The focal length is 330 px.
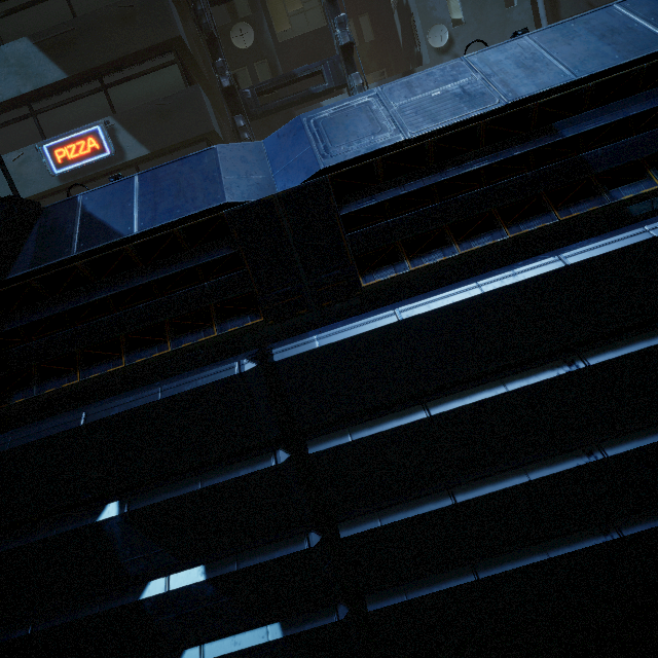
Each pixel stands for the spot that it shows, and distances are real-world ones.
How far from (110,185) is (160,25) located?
11.5 metres

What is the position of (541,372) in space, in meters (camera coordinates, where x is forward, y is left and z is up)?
(3.03, -1.95, -0.40)

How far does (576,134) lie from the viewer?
3045 mm

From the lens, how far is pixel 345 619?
135 inches

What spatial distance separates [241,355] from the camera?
326cm

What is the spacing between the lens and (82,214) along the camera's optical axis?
11.4 feet

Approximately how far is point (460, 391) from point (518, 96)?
9.23ft

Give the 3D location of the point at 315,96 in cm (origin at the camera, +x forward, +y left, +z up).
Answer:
(1237, 52, 875)

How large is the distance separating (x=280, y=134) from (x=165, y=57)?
11.6m

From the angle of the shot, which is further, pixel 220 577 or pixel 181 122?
pixel 181 122

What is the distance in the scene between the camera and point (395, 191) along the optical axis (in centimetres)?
312

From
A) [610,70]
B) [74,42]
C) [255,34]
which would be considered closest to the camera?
[610,70]

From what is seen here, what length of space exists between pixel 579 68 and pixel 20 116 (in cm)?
1625

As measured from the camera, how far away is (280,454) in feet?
10.3

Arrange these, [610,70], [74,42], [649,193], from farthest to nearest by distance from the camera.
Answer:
[74,42] → [649,193] → [610,70]

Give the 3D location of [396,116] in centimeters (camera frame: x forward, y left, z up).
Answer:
(326, -67, 210)

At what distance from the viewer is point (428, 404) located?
3.09 metres

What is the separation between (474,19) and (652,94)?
49.9 ft

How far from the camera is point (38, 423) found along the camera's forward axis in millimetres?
3301

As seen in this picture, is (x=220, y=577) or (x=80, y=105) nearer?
(x=220, y=577)

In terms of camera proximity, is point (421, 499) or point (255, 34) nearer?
point (421, 499)

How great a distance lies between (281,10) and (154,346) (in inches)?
724

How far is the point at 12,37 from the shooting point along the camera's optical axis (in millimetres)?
11062
